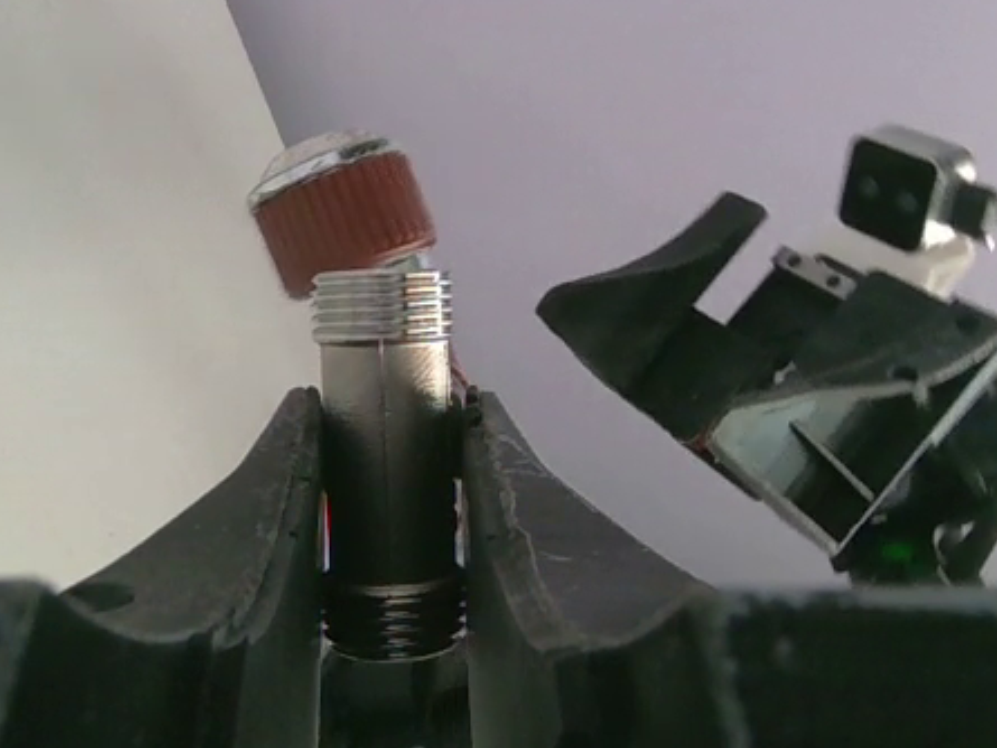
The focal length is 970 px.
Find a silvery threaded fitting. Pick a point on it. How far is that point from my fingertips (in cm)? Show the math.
Where the fingertips would meet: at (398, 409), depth: about 14.9 cm
Silvery threaded fitting: at (379, 307), depth: about 13.3 cm
Forward = object depth - fingertip depth = 13.3 - 14.9 = -1.6 cm
Right of the fingertips: about -0.2 cm
Down from the fingertips: about -1.6 cm
Total distance = sqrt(forward^2 + right^2 + down^2) = sqrt((-1.6)^2 + (-0.2)^2 + (-1.6)^2) = 2.3 cm
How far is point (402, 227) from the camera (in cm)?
14.0
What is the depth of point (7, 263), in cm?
49.6
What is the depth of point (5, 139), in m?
0.524
